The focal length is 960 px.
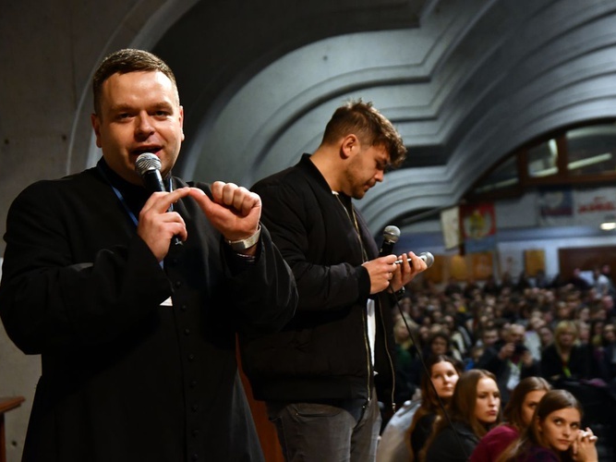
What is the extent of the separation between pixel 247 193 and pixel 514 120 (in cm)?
2041

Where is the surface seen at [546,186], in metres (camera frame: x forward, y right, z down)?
(27.07, 6.72, -1.26)

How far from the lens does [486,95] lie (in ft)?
54.9

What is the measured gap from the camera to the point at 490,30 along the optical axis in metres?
12.6

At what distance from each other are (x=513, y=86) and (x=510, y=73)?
3.14 feet

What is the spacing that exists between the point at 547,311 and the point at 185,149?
10.8 meters

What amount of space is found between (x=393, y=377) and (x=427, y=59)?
31.0 feet

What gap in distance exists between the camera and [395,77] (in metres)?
12.3

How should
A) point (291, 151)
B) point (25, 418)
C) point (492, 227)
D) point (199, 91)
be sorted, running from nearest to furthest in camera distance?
point (25, 418) < point (199, 91) < point (291, 151) < point (492, 227)

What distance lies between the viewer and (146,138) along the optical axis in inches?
70.3

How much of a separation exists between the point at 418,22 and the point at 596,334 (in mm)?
5965

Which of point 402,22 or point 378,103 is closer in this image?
point 402,22

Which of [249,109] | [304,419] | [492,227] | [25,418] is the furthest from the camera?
[492,227]

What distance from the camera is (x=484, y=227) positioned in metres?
27.3

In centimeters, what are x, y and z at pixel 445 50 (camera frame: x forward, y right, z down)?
(1170, 167, -220)

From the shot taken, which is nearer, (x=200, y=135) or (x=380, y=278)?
(x=380, y=278)

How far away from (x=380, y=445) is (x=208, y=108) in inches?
128

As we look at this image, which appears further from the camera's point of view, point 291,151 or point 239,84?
point 291,151

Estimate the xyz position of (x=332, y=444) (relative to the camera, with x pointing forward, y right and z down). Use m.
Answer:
(2.83, 0.07, 0.63)

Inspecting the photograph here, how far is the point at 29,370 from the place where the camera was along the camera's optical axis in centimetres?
549

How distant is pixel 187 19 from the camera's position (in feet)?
24.1

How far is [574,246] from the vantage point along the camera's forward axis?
93.0 ft

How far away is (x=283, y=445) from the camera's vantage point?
293 centimetres
